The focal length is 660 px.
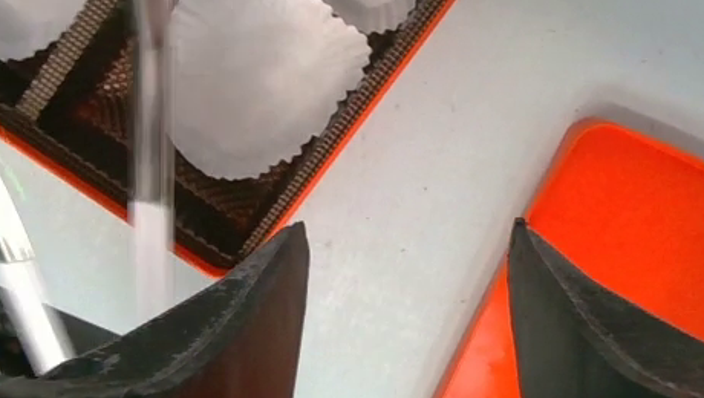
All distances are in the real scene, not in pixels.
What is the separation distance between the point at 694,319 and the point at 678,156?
89mm

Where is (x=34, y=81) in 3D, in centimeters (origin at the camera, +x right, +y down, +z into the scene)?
(-12.3, -4.6, 26.6)

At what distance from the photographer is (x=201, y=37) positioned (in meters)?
0.295

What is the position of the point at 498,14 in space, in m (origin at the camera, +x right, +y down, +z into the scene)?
(0.069, -0.086, 0.300)

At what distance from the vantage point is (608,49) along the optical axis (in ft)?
0.993

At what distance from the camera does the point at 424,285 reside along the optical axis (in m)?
0.333

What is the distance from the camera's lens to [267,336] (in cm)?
10.5

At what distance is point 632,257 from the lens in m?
0.325

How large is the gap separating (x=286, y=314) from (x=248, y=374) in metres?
0.029

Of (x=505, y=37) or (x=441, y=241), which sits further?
(x=441, y=241)

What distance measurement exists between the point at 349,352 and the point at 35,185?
0.171 m

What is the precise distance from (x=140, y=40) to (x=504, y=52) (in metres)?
0.164

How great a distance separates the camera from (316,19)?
0.283m

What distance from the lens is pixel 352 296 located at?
336 millimetres

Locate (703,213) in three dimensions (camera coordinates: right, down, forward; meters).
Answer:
(0.178, 0.008, 0.319)

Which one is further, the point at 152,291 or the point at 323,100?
the point at 152,291

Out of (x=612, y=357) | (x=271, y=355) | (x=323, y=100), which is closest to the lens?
(x=612, y=357)

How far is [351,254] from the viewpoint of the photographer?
0.330 metres

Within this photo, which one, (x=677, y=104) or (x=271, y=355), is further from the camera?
(x=677, y=104)

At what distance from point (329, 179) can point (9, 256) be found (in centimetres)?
15.8

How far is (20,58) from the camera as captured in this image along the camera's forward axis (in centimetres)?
28.7

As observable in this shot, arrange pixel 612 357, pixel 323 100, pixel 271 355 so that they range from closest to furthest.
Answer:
pixel 612 357 → pixel 271 355 → pixel 323 100

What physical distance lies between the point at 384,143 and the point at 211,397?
0.807ft
